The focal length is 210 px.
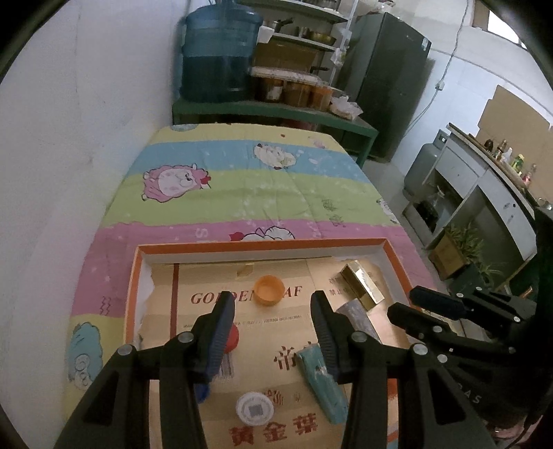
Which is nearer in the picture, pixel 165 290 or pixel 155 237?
pixel 165 290

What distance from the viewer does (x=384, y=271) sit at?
0.832 feet

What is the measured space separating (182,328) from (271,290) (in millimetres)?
94

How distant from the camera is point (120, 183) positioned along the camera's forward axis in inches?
11.35

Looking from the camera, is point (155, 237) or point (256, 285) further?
point (155, 237)

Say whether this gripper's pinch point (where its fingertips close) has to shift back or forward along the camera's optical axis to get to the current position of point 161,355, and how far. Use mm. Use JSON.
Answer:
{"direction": "back", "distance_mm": 68}

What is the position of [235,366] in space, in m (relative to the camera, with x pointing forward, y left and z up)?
(0.157, 0.033, -0.107)

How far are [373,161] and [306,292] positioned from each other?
2085 mm

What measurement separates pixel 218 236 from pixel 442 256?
1.309m

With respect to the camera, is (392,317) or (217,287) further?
(217,287)

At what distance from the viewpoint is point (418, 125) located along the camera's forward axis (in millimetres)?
1484

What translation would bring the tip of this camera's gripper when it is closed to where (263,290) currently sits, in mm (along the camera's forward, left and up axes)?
(75, 10, -14)

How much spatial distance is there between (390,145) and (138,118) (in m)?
2.234

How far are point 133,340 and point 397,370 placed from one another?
0.615 ft

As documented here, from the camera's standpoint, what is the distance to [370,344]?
0.226ft

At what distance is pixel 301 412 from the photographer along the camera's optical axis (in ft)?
0.459

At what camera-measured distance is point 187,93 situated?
22.33 inches

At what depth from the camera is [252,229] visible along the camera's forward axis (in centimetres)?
26.7

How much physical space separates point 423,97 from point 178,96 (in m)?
2.112

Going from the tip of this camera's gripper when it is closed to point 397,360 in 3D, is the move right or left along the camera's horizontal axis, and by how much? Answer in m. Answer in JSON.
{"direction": "right", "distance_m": 0.050}

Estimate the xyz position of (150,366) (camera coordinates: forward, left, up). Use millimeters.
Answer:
(61, 48, -49)

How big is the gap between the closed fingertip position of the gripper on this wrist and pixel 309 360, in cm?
8.0

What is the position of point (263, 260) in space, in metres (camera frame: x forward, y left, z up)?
(0.236, 0.012, -0.022)

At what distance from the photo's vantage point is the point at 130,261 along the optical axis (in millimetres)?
202

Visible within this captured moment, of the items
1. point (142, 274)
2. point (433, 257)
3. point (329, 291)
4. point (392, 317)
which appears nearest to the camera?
point (392, 317)

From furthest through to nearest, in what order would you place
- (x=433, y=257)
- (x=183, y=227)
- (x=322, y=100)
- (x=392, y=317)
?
(x=433, y=257)
(x=322, y=100)
(x=183, y=227)
(x=392, y=317)

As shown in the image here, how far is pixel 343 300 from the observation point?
22.2cm
